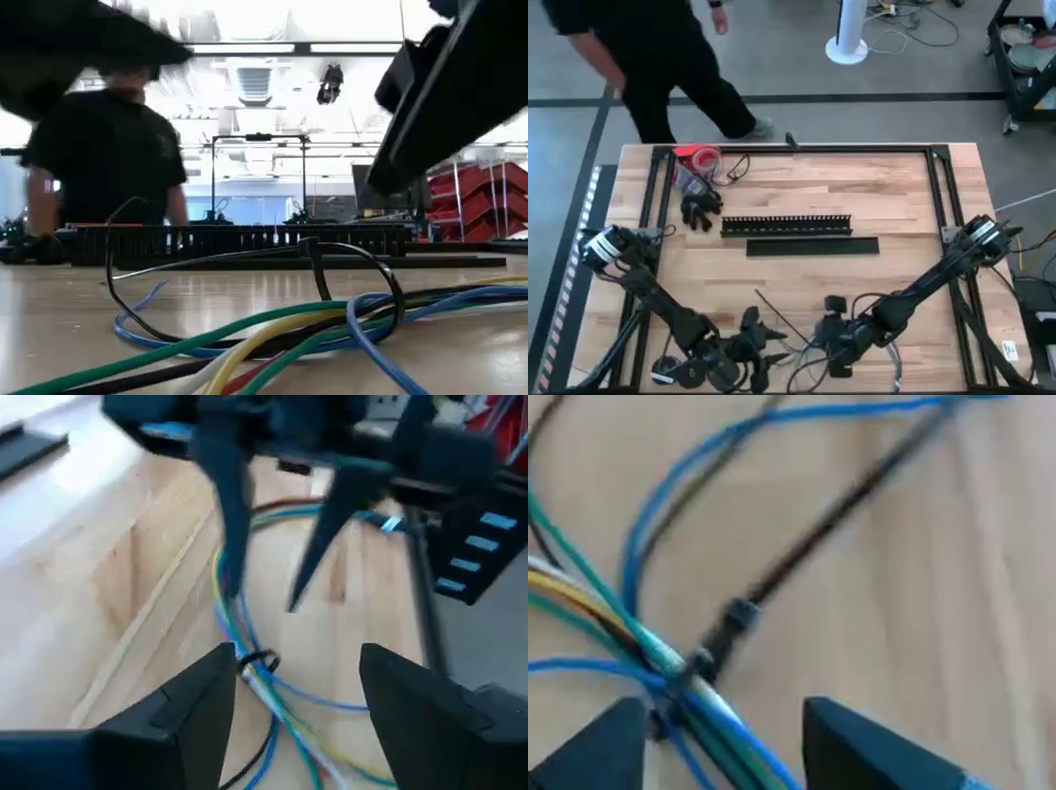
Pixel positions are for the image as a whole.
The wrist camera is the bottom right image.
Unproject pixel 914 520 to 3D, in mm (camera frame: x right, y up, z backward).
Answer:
(33, 20, -183)

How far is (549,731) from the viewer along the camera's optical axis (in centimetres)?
15.0

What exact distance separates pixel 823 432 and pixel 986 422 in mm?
48

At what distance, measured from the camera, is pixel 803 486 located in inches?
7.26

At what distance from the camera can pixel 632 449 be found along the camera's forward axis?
18.3cm

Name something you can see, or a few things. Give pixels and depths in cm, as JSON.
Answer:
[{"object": "ziptie", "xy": [732, 629], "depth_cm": 16.4}]

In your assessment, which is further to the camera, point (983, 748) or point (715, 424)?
point (715, 424)

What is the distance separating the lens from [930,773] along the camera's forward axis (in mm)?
78

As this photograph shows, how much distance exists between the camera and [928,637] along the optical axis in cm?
17.1

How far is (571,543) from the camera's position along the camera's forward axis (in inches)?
6.71

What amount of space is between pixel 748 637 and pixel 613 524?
51 mm

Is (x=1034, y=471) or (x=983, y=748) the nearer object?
(x=983, y=748)

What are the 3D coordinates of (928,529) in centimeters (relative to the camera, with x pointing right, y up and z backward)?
(3.7, 1.7, -18.3)

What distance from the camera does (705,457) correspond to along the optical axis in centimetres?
18.5

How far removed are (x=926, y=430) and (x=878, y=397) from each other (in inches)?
0.69

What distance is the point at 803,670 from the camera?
0.164m

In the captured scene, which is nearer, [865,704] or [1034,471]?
[865,704]
